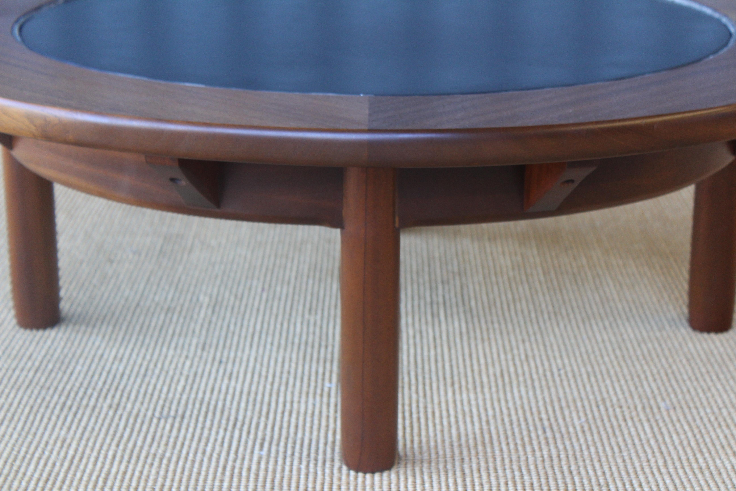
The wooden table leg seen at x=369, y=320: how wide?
about 0.06m
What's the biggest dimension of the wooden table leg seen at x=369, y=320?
about 0.34m
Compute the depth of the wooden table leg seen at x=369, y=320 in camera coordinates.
about 1.41m
